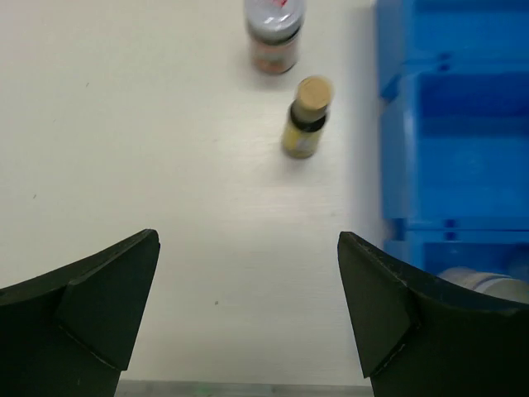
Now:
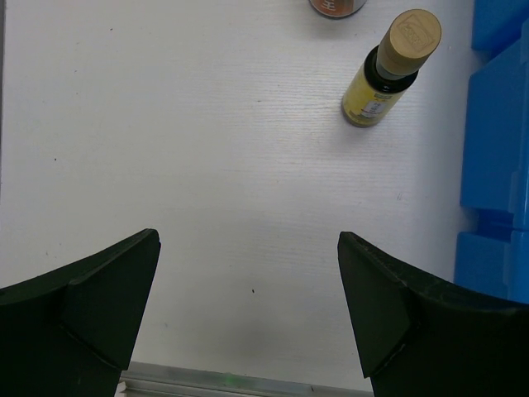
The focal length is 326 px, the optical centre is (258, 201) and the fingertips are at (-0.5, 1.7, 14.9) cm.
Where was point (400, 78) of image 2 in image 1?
[314, 122]
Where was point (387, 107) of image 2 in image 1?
[313, 142]
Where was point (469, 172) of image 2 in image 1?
[385, 191]
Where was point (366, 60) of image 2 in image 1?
[290, 109]
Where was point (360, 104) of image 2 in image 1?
[292, 141]
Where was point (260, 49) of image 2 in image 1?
[214, 99]
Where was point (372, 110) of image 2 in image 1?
[301, 145]
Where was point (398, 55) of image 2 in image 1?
[306, 106]
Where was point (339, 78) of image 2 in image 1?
[279, 120]
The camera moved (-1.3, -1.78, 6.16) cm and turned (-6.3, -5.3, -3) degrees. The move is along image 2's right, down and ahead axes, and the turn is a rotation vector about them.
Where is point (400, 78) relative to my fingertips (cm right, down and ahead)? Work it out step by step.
Match in image 1: (314, 122)
Lens distortion: small
With the camera's turn undone = (314, 122) rotated by (6.3, 5.3, 3) degrees = (353, 85)
Disparity in x = 353 - 400 = -47 px
Pixels from centre = 353 - 258 = 95 px
Depth = (focal length · move right - pixels from centre · move ahead) / disparity = (326 · (-1.3) - 95 · 6.16) / (-47) = (-423.8 - 585.2) / (-47) = -1009 / (-47) = 21.5 cm
Right of the camera ≈ 9.5 cm
Down from the camera ≈ -8.2 cm
From the fingertips = (right, down, depth) - fingertips = (9.5, -8.2, 21.5) - (-0.5, 1.7, 14.9) = (10.0, -9.9, 6.6) cm
Between the fingers? no
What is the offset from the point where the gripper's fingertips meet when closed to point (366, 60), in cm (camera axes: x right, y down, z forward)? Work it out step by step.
Match in image 1: (290, 109)
Lens distortion: small
With the camera's turn undone = (290, 109) rotated by (6.3, 5.3, 3) degrees = (329, 70)
Disparity in x = 329 - 366 = -37 px
Pixels from centre = 329 - 258 = 71 px
Depth = (focal length · move right - pixels from centre · move ahead) / disparity = (326 · (-1.3) - 71 · 6.16) / (-37) = (-423.8 - 437.36) / (-37) = -861.16 / (-37) = 23.3 cm
Right of the camera = (x - centre x) · depth / focal length = (366 - 258) · 23.3 / 326 = 7.7 cm
Down from the camera = (y - centre y) · depth / focal length = (60 - 201) · 23.3 / 326 = -10.1 cm
From the fingertips = (right, down, depth) - fingertips = (7.7, -10.1, 23.3) - (-0.5, 1.7, 14.9) = (8.2, -11.8, 8.4) cm
Between the fingers? no
